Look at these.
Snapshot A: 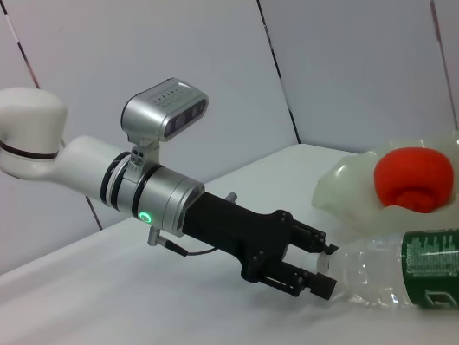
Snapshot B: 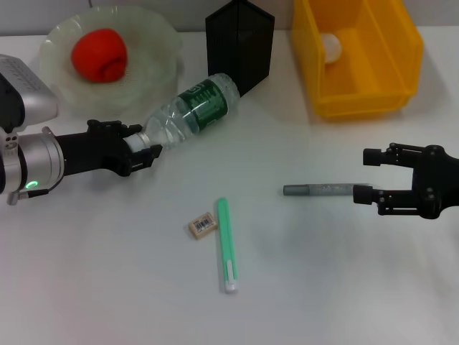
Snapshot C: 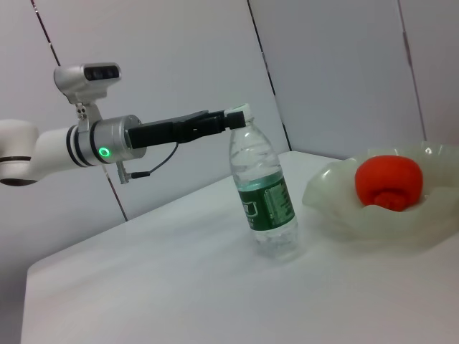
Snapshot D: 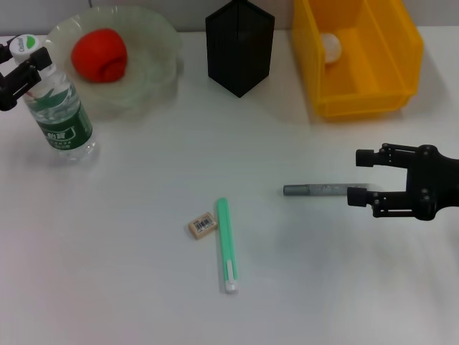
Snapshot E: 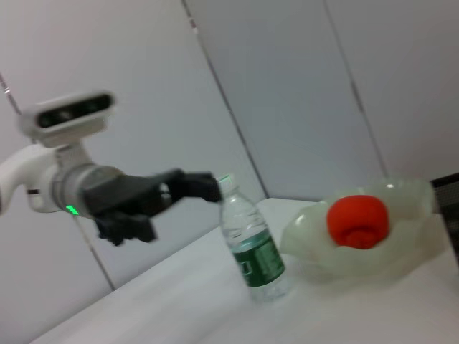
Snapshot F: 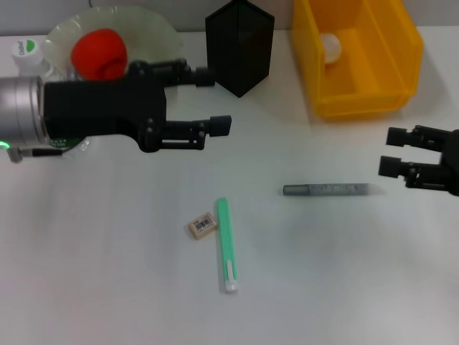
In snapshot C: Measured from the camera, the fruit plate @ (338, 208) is 60.8 centimeters away.
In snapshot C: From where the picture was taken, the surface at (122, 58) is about 85.2 centimeters away.
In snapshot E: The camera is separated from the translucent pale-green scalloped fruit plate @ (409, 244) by 53.5 centimeters.
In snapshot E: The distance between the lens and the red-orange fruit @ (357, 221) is 60.2 centimeters.
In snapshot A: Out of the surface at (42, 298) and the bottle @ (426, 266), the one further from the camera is the surface at (42, 298).
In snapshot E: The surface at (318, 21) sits 65.0 centimeters from the camera.
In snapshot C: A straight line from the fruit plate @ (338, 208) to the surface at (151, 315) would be 28.6 centimeters long.
